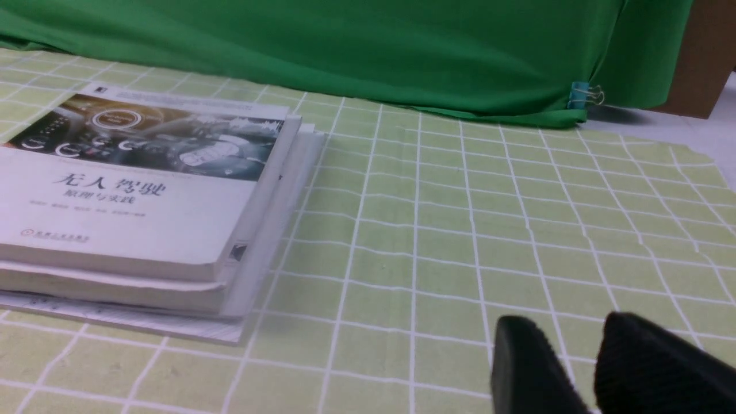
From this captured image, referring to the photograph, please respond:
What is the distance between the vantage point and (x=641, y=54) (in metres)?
0.568

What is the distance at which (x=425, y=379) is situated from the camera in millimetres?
285

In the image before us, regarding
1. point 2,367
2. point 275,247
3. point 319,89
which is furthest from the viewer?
point 319,89

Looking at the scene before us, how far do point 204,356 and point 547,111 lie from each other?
0.463 m

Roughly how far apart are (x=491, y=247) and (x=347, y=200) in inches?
4.80

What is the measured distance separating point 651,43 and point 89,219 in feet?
1.832

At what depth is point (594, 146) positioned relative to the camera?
0.568 meters

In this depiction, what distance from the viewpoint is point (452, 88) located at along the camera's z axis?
0.595 metres

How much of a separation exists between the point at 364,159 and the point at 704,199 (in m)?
0.320

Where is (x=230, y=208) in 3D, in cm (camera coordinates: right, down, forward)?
(-9.5, -0.5, 33.3)

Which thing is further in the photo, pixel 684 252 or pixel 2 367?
pixel 684 252

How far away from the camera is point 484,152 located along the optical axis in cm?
53.2

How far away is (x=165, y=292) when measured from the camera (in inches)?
11.02

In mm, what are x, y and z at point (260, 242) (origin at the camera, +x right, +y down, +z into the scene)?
(-79, 18, 349)

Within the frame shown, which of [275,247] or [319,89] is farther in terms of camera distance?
[319,89]

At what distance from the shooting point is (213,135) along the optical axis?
0.415 meters

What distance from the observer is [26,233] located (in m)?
0.291

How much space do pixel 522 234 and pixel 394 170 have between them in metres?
0.133

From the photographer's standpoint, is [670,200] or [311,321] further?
[670,200]

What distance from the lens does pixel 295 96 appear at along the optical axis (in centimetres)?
60.0

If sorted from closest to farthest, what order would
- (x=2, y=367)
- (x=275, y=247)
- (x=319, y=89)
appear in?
(x=2, y=367) → (x=275, y=247) → (x=319, y=89)

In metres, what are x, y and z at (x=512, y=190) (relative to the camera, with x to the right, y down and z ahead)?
(0.121, -0.023, 0.472)

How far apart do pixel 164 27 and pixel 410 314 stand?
0.480 m
